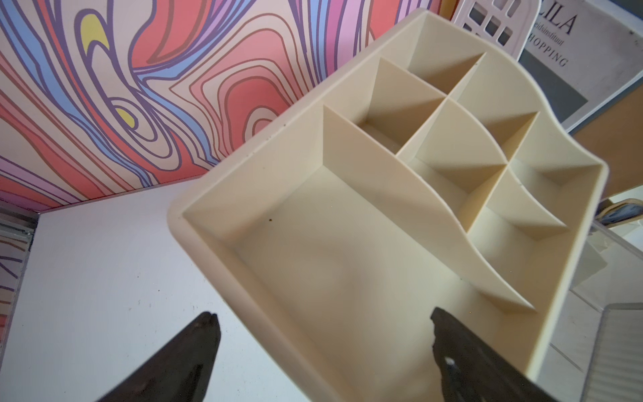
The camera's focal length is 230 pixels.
Measured against the claw, the cream organiser at (x=347, y=215) lies right.
To bring the jaws onto the cream organiser at (x=347, y=215) vertically in the wrist view, the gripper should travel 1 cm up.
The forward distance from the fingertips along the gripper's axis to the cream organiser at (x=347, y=215) is 6 cm.
